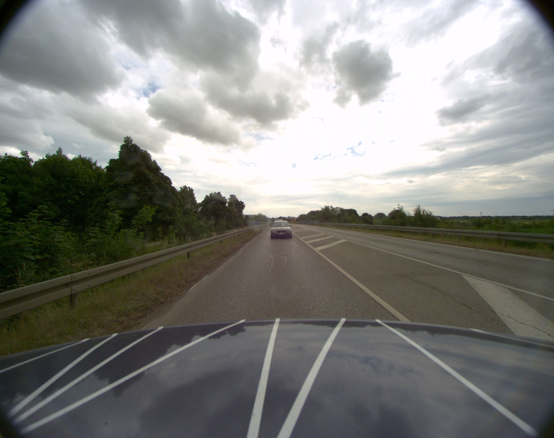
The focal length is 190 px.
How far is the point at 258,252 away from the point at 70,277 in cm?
663

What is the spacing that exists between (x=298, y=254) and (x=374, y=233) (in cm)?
1182

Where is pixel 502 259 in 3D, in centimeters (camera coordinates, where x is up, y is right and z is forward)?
(-134, 788, 684)

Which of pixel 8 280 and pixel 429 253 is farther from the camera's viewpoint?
pixel 429 253

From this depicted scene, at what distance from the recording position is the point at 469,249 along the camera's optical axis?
348 inches

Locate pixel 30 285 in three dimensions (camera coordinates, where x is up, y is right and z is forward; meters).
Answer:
(-1.32, -5.10, 4.01)

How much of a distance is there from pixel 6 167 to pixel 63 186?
13.3 feet

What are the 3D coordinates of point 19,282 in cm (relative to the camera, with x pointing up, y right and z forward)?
(-117, -493, 371)

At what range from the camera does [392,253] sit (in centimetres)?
847

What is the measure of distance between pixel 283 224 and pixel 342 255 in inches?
383

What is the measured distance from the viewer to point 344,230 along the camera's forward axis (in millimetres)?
25089

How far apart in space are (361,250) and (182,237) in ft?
32.4

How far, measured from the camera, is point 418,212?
18.2m

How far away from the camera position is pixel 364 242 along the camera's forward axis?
1239 cm

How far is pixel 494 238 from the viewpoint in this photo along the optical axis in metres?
8.36

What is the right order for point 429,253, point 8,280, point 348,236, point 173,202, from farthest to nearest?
point 348,236
point 173,202
point 429,253
point 8,280

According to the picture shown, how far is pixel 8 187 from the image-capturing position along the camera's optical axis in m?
13.9

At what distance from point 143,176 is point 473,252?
18300 mm

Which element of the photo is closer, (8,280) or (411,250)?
(8,280)

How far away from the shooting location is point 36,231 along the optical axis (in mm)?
4377

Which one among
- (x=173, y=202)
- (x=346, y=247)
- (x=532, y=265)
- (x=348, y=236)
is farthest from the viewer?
(x=348, y=236)

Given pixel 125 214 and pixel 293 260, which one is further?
pixel 125 214

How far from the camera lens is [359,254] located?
28.1ft
